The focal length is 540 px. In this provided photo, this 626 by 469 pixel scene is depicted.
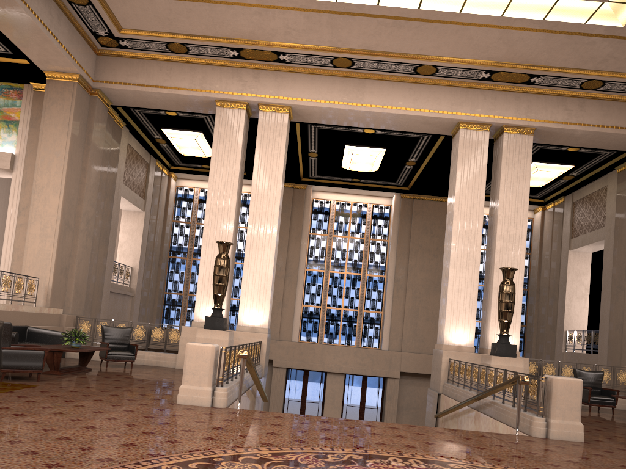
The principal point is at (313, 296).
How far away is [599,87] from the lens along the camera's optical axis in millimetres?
12226

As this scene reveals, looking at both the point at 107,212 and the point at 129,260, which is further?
the point at 129,260

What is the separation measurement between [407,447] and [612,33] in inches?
372

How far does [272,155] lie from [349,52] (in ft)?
9.20

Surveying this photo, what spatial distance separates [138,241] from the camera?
17.4m

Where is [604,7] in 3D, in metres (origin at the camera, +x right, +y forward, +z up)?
(5.18, 9.56, 5.14)

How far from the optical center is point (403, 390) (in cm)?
1925

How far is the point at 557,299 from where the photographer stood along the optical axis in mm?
17723

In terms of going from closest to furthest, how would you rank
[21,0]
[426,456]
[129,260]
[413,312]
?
[426,456] → [21,0] → [129,260] → [413,312]

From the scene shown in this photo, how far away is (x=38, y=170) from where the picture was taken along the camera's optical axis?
11936 millimetres

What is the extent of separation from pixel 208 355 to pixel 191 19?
778 cm

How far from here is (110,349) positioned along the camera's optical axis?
37.0 ft

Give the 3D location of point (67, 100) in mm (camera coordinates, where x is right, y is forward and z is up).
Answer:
(-5487, 12040, 4382)

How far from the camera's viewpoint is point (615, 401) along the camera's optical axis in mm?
10881

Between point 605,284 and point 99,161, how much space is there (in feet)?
45.2

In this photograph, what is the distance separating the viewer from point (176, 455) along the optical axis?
14.5ft

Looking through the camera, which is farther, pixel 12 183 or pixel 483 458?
pixel 12 183

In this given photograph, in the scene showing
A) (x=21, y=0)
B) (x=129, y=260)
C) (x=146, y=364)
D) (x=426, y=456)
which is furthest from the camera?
(x=129, y=260)

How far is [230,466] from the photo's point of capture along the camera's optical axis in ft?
13.9

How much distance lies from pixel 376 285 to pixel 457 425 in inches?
387

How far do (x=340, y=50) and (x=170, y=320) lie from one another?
38.5ft

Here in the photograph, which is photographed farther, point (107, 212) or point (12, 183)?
point (107, 212)

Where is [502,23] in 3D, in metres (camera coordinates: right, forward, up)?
(3.63, 10.32, 5.23)
